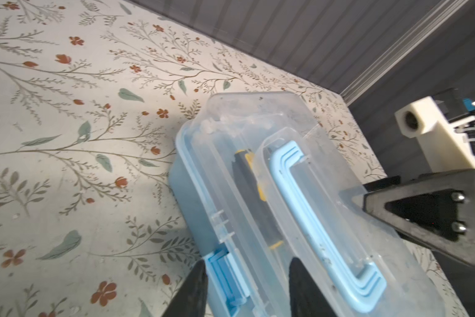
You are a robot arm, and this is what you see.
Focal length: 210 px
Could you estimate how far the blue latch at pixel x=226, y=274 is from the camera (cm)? 15.7 cm.
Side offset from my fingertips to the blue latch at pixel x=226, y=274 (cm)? 1.5 cm left.
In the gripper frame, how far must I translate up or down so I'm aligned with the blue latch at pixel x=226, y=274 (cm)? 6.0 cm down.
